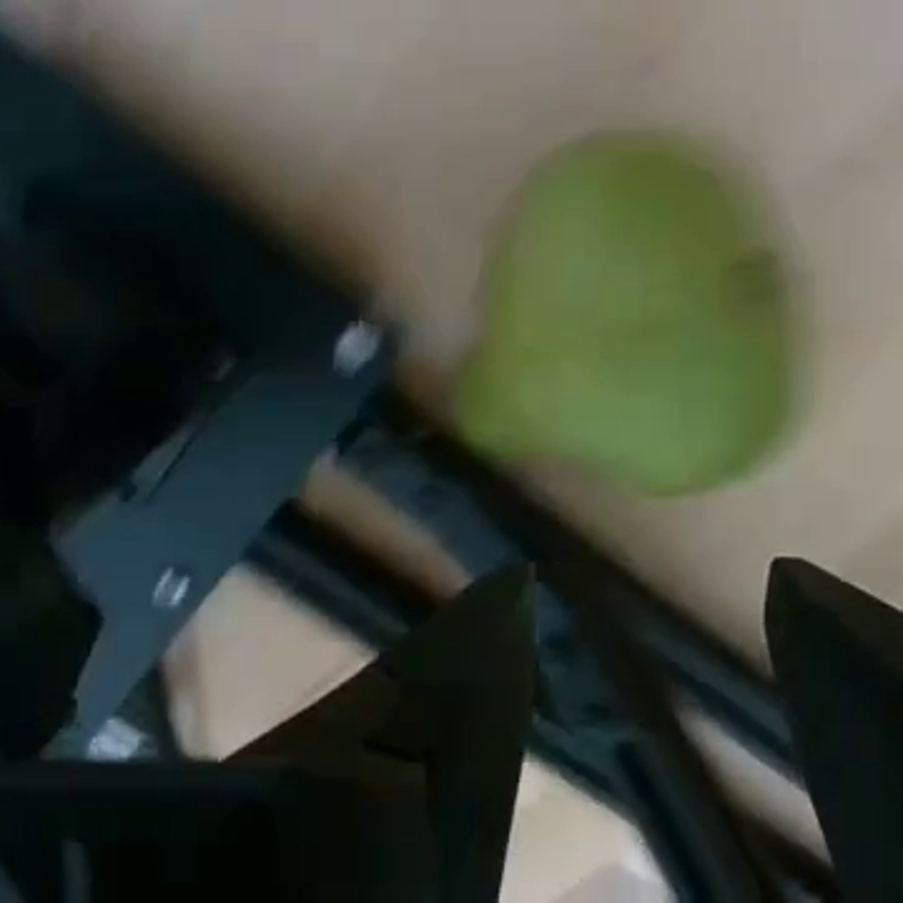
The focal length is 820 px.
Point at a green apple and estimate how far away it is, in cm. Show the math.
Location: (630, 314)
Opposite edges: (484, 272), (791, 348)
Apparent size = √((791 − 484)² + (348 − 272)²) = 316 px
Physical size ≈ 8.4 cm
Distance from the camera = focal length × physical size ÷ apparent size = 820 × 8.4 ÷ 316 = 21.8 cm
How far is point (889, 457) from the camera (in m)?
0.253
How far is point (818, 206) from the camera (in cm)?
21.5
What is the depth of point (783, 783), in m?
0.317
